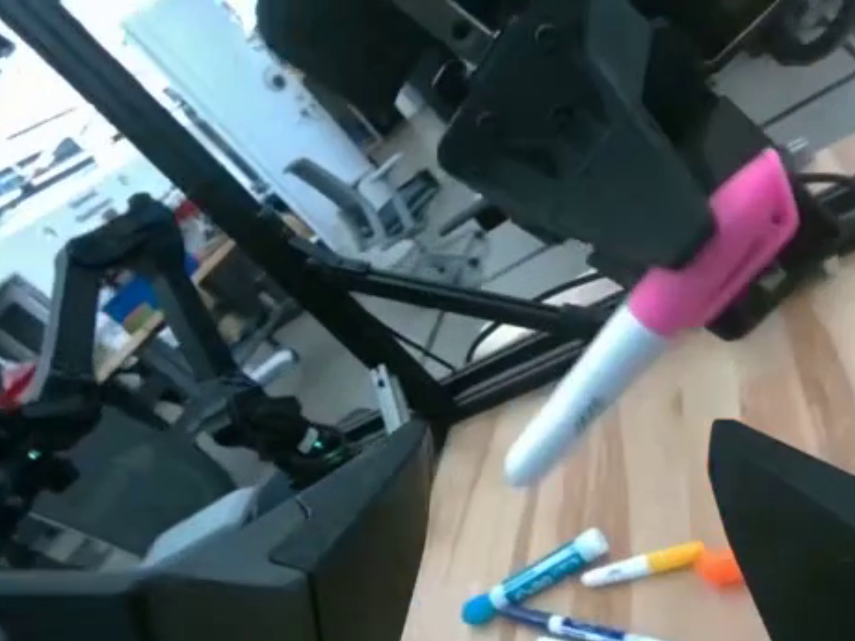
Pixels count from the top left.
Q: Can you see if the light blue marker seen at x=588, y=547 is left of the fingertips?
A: no
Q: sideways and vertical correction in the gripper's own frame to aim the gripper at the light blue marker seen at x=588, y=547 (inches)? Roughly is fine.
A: 2 to the right / 9 down
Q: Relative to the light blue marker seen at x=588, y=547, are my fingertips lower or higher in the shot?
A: higher
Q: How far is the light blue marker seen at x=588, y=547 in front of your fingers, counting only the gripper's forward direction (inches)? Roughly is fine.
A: 9
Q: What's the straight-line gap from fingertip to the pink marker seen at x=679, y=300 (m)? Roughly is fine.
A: 0.03
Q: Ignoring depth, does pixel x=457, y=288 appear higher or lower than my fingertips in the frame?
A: higher
